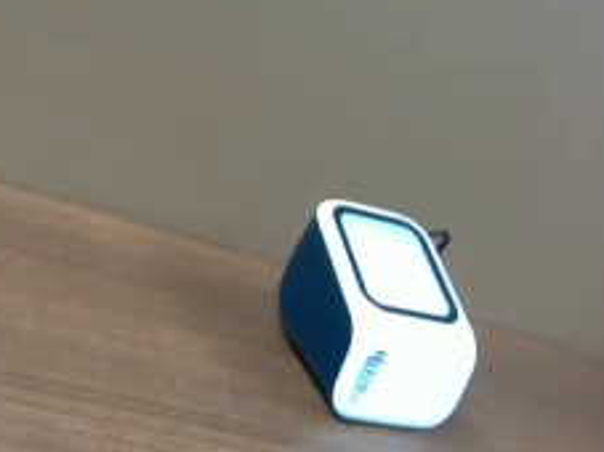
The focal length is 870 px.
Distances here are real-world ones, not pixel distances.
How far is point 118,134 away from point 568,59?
312mm

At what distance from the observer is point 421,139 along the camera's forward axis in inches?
26.07

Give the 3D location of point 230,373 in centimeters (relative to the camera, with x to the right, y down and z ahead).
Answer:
(-4.2, 8.5, 50.0)

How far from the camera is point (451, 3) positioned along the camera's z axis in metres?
0.621

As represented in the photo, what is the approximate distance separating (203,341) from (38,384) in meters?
0.133

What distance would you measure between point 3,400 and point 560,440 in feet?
1.273

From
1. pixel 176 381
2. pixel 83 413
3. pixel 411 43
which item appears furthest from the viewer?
pixel 411 43

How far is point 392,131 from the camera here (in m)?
0.655

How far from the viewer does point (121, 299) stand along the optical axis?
0.520 meters

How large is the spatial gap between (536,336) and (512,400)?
0.469 ft

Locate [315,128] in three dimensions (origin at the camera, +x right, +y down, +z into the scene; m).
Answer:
(0.006, -0.068, 0.639)

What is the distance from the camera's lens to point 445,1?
619mm

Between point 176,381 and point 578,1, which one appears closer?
point 176,381

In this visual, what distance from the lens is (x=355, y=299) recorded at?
50.4 cm

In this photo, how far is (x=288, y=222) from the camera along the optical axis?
2.193ft

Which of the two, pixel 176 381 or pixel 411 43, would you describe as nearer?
pixel 176 381

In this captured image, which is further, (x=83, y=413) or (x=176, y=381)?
(x=176, y=381)

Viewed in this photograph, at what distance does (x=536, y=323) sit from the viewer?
0.766 meters

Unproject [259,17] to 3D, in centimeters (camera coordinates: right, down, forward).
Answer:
(-3.1, -13.7, 59.2)

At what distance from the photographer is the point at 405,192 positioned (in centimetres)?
68.1

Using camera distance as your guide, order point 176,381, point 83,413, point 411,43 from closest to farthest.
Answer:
point 83,413, point 176,381, point 411,43

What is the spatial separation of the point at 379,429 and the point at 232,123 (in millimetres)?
235

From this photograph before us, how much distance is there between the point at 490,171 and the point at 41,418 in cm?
41.6
